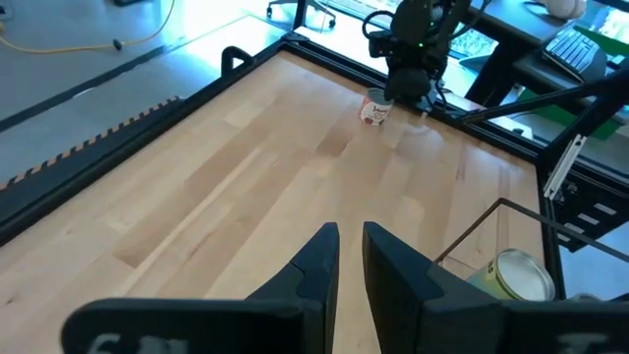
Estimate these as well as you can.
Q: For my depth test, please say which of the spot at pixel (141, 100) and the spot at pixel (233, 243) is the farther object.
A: The spot at pixel (141, 100).
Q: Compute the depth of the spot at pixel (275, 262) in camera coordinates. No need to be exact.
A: 46 centimeters.
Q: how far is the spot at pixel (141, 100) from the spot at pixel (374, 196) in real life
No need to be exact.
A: 179 centimeters.
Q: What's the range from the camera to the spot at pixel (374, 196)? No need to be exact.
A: 59 centimeters.
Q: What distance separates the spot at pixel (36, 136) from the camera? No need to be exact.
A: 154 centimeters.
